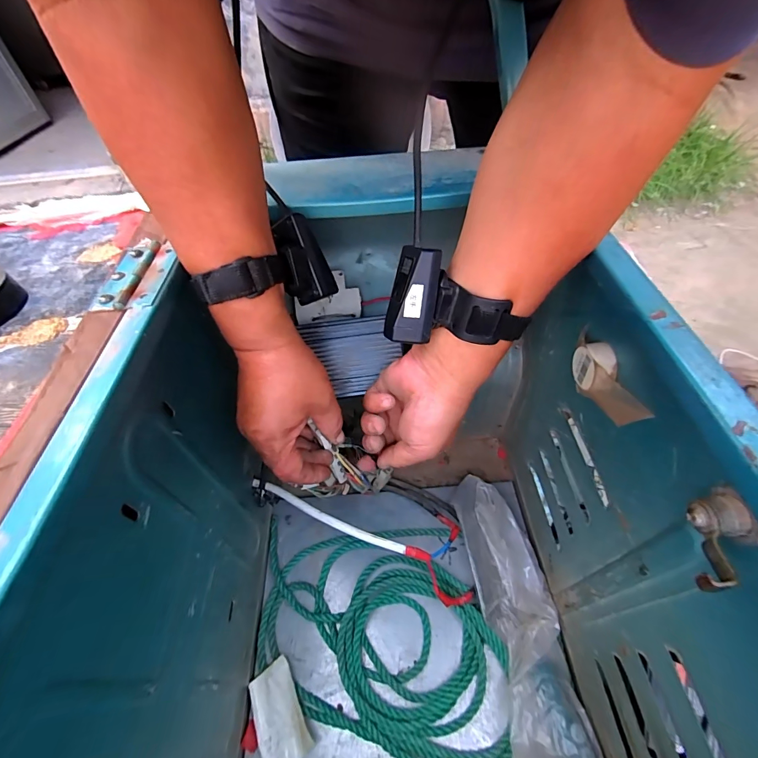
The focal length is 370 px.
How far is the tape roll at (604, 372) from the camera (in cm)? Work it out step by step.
Edge pixels: (581, 332), (637, 421)
Physical span ≈ 7.8 cm
Apparent span = sqrt((637 - 581)^2 + (421 - 332)^2) = 105 px
Depth = focal length * physical span / apparent span = 370 * 7.8 / 105 = 27.5 cm
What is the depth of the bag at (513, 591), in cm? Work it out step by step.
Edge pixels: (464, 478), (538, 661)
Physical span ≈ 22.2 cm
Apparent span = sqrt((538 - 464)^2 + (661 - 478)^2) = 197 px
Depth = focal length * physical span / apparent span = 370 * 22.2 / 197 = 41.7 cm
